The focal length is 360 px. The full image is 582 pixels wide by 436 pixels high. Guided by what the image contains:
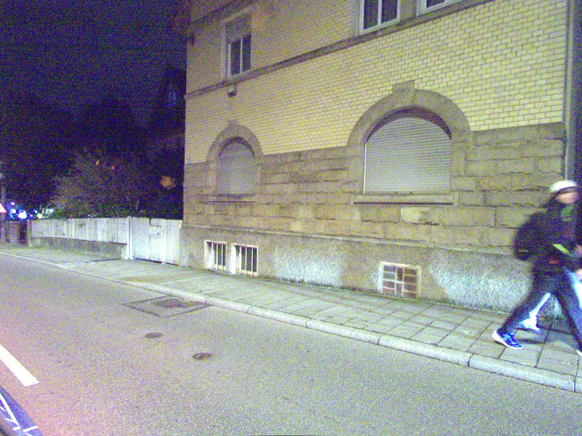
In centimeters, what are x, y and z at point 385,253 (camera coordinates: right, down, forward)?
(170, 62, 658)

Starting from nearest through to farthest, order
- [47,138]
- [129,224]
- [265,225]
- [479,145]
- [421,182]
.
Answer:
[479,145]
[421,182]
[265,225]
[129,224]
[47,138]

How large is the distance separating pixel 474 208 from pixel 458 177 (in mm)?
545

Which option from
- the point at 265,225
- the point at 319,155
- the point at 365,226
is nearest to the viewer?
the point at 365,226

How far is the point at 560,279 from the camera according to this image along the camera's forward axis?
12.3 ft

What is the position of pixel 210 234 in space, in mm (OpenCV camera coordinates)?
(-2222, 457, 9983)

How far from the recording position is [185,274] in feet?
31.9

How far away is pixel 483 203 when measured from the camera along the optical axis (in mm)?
5583

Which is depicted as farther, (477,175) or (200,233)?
(200,233)

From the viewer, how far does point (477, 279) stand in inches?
219

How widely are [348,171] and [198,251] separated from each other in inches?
208

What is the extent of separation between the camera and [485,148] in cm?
556

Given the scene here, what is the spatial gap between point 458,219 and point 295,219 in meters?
3.41

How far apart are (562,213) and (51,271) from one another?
12923 millimetres

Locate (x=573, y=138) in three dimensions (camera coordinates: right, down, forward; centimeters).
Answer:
(402, -110, 518)

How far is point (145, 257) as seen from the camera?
12.6 meters

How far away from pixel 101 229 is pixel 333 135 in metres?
11.5

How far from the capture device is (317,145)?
766 centimetres

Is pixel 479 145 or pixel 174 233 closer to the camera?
pixel 479 145

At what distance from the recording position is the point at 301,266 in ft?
25.7

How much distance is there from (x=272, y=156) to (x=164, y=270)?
16.3 ft

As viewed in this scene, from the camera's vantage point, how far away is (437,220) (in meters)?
6.02
